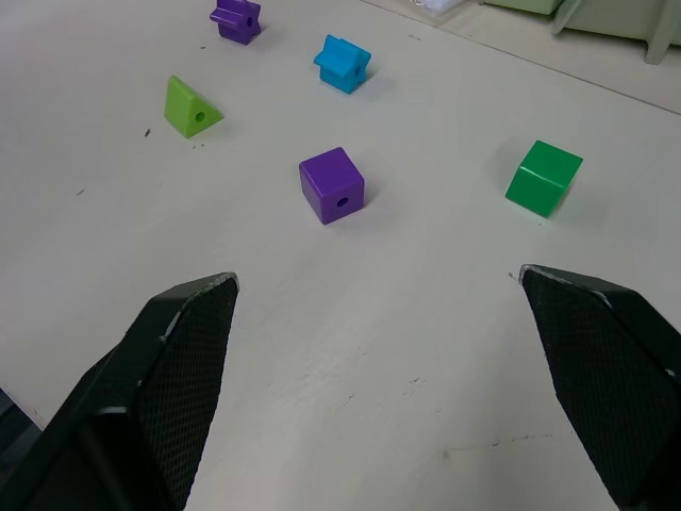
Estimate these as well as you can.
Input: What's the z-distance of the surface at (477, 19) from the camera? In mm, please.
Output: 362 mm or so.
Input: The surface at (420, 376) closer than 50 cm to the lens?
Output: yes
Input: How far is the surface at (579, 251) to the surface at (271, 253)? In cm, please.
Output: About 17.2 cm.
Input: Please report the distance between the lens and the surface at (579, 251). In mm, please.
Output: 229 mm, roughly.
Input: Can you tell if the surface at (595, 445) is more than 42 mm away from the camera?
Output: yes
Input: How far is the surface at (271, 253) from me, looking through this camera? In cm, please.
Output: It's 23.6 cm away.
